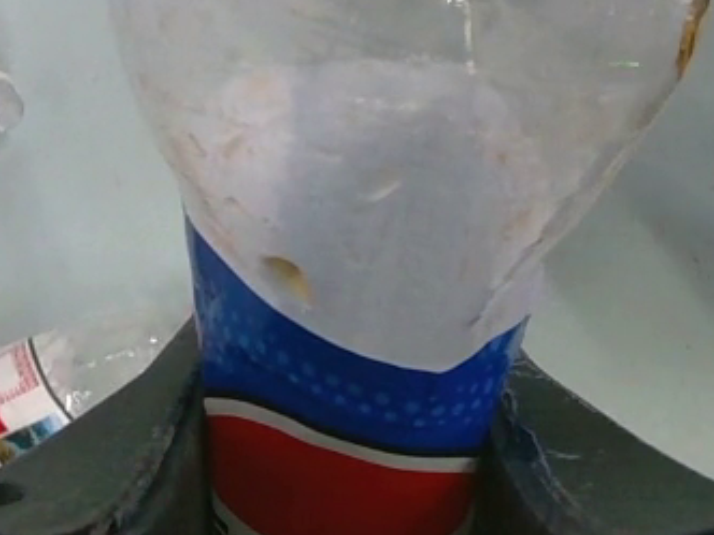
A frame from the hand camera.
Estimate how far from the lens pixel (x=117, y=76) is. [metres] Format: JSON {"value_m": 0.516}
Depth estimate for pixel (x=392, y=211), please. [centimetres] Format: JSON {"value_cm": 7.6}
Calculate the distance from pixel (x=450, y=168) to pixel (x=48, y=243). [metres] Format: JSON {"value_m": 0.443}
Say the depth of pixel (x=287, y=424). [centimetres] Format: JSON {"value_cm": 9.0}
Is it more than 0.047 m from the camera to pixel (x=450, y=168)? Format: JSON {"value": true}
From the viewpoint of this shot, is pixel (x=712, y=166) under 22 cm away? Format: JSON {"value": false}
